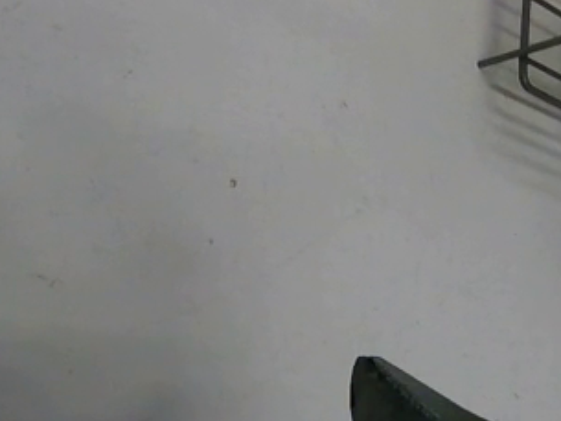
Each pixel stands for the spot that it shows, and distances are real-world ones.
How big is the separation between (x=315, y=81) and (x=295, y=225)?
56 mm

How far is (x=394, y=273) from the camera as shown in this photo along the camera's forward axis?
0.306m

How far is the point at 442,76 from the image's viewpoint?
33.4cm

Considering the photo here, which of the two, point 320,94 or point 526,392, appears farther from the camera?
point 526,392

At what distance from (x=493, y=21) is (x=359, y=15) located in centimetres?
9.1

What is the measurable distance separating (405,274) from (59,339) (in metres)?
0.156

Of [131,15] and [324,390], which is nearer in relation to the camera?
[131,15]

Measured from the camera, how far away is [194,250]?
242mm

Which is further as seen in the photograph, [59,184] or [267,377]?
[267,377]

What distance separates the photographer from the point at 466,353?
0.333 m

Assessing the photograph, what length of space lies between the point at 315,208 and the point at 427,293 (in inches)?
2.89

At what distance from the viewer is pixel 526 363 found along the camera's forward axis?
0.363 meters

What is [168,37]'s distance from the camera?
0.243 m

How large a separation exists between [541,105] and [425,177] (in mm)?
98

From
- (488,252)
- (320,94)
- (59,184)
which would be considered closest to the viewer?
(59,184)

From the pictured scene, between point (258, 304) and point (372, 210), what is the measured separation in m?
0.070

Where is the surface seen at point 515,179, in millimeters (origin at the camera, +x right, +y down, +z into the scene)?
(112, -14, 366)

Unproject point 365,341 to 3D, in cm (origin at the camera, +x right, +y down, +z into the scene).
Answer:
(3.4, 5.3, 29.2)

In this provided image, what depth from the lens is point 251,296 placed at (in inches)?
10.10

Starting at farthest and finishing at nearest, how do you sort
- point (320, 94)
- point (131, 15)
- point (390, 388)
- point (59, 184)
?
point (320, 94), point (131, 15), point (59, 184), point (390, 388)

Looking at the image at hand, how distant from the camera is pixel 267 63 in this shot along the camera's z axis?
10.62 inches

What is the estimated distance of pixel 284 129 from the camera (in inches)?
10.71

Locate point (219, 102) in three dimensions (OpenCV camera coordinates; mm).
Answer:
(-21, -37, 254)
